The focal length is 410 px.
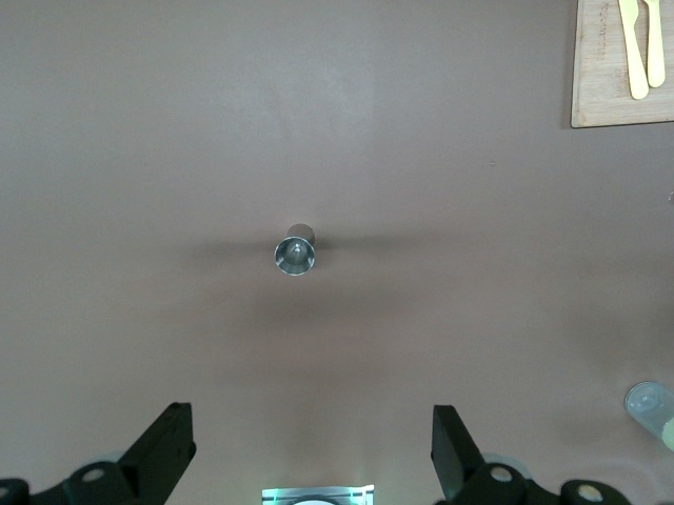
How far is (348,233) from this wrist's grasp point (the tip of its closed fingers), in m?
0.448

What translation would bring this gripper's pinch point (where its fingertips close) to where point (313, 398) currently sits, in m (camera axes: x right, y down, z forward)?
(-0.034, 0.171, 0.508)

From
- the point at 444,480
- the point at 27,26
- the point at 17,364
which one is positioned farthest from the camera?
the point at 17,364

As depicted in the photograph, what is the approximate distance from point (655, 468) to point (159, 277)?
0.926 meters

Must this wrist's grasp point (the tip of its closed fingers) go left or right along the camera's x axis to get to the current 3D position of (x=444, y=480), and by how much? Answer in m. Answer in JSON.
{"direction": "right", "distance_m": 0.045}

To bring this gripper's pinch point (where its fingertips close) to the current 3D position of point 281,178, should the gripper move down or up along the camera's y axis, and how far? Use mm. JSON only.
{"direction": "up", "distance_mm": 173}

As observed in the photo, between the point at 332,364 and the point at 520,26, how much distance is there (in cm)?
55.4

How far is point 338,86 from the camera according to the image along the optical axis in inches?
21.53

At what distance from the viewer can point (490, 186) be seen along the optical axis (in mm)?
591

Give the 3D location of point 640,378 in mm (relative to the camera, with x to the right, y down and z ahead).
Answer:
(511, 206, 688)

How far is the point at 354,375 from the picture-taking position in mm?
664

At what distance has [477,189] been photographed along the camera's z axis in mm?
591

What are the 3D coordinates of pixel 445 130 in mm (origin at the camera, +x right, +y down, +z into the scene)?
(147, -176, 567)

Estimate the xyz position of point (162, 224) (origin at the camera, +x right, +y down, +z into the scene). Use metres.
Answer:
(-0.256, -0.047, 0.586)

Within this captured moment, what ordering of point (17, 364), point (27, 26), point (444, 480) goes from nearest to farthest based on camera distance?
point (444, 480)
point (27, 26)
point (17, 364)

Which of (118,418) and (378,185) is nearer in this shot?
(378,185)

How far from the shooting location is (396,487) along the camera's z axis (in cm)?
72.8

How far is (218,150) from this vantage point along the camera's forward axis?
0.562 metres

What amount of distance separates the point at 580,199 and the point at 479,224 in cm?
15.4

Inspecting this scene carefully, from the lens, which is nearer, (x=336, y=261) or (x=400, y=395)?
(x=336, y=261)

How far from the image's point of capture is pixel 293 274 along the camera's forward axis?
1.645 ft

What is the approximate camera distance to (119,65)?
0.528 meters

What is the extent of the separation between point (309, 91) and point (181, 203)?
0.238 m

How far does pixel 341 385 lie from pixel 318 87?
1.496ft

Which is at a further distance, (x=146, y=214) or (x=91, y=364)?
(x=91, y=364)

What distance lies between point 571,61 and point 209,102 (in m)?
0.493

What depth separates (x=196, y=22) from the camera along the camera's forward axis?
1.703ft
